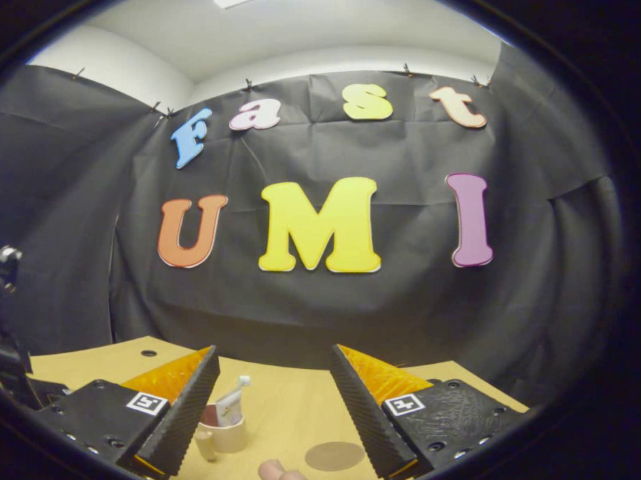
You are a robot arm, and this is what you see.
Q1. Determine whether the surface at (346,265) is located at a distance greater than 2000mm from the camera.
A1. no

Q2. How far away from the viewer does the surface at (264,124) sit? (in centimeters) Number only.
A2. 81.3

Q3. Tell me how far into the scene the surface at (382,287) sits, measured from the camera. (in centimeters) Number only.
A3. 60.9

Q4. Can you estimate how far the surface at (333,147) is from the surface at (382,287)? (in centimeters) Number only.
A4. 53.6

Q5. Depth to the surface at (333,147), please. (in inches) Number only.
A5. 29.1

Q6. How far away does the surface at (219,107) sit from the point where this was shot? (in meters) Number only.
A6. 0.900

